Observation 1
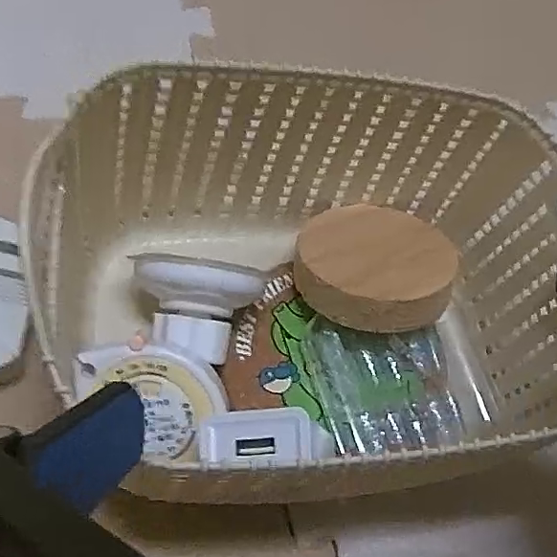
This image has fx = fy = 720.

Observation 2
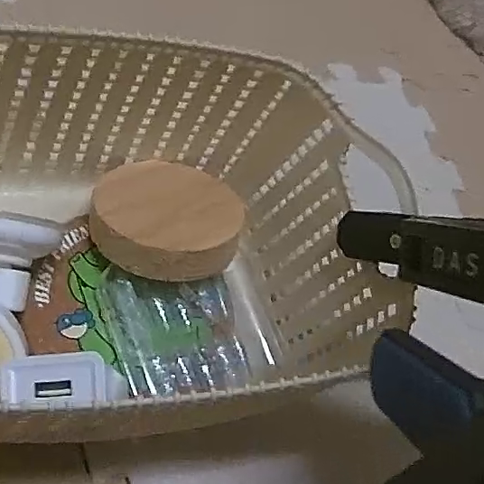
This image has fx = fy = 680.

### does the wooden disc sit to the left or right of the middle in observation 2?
Left

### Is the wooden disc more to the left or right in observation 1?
Right

